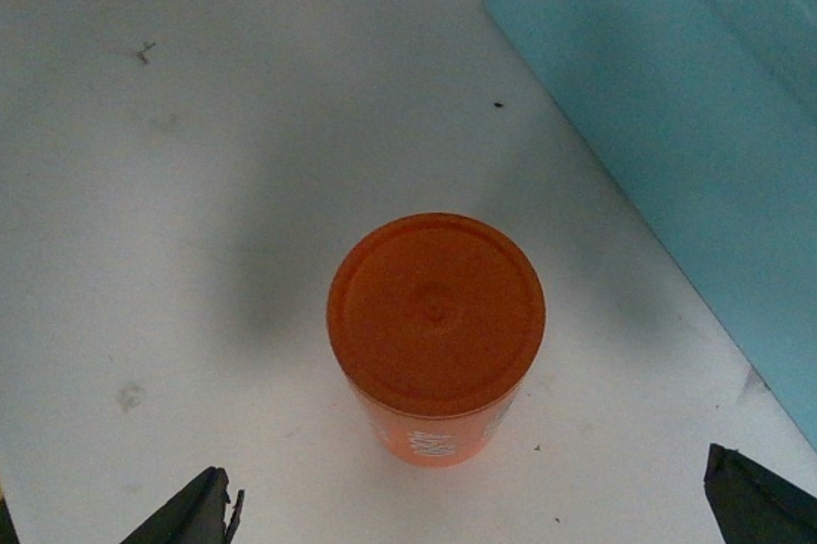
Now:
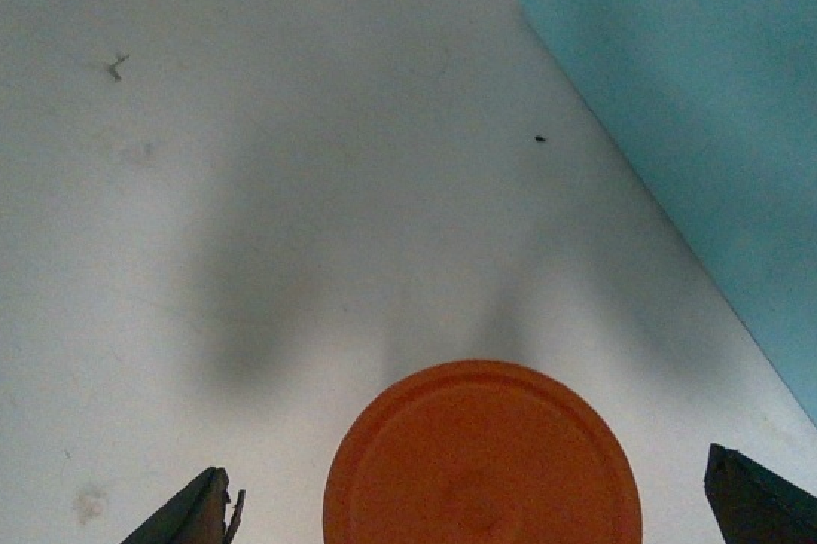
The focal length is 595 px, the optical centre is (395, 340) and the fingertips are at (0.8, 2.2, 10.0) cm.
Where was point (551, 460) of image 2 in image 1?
[484, 276]
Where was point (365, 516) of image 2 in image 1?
[354, 313]
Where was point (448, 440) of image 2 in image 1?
[411, 264]
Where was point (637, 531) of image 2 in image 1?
[540, 318]
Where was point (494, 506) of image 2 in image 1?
[444, 305]
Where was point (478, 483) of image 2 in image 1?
[432, 292]
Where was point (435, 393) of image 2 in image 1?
[403, 235]
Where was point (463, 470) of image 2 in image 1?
[422, 283]
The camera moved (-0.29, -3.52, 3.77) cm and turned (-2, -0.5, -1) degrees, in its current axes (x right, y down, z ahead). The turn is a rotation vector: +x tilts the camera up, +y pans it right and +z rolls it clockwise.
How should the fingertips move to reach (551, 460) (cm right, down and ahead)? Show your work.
In image 1: (484, 276)
Lens distortion: small
Corrected for the turn = (484, 276) rotated by (2, 0.5, 1) degrees = (491, 256)
Shift in y = 256 - 460 = -204 px
Pixels from centre = 256 - 340 = -84 px
Depth = (focal length * move down - pixels from centre * move ahead) / shift = (595 * (-3.52) - (-84) * 3.77) / (-204) = (-2094.4 - (-316.68)) / (-204) = -1777.72 / (-204) = 8.7 cm
Right of the camera = (x - centre x) * depth / focal length = (551 - 395) * 8.7 / 595 = 2.3 cm
Down from the camera = (y - centre y) * depth / focal length = (460 - 340) * 8.7 / 595 = 1.8 cm
Offset = (right, down, depth) - fingertips = (2.3, 1.8, 8.7) - (0.8, 2.2, 10.0) = (1.5, -0.4, -1.3) cm
Between the fingers? maybe
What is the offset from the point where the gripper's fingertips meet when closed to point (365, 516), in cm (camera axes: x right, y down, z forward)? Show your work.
In image 1: (354, 313)
Lens distortion: small
Corrected for the turn = (354, 313) rotated by (2, 0.5, 1) degrees = (360, 292)
Shift in y = 292 - 516 = -224 px
Pixels from centre = 292 - 340 = -48 px
Depth = (focal length * move down - pixels from centre * move ahead) / shift = (595 * (-3.52) - (-48) * 3.77) / (-224) = (-2094.4 - (-180.96)) / (-224) = -1913.44 / (-224) = 8.5 cm
Right of the camera = (x - centre x) * depth / focal length = (365 - 395) * 8.5 / 595 = -0.4 cm
Down from the camera = (y - centre y) * depth / focal length = (516 - 340) * 8.5 / 595 = 2.5 cm
Offset = (right, down, depth) - fingertips = (-0.4, 2.5, 8.5) - (0.8, 2.2, 10.0) = (-1.2, 0.3, -1.5) cm
Between the fingers? yes
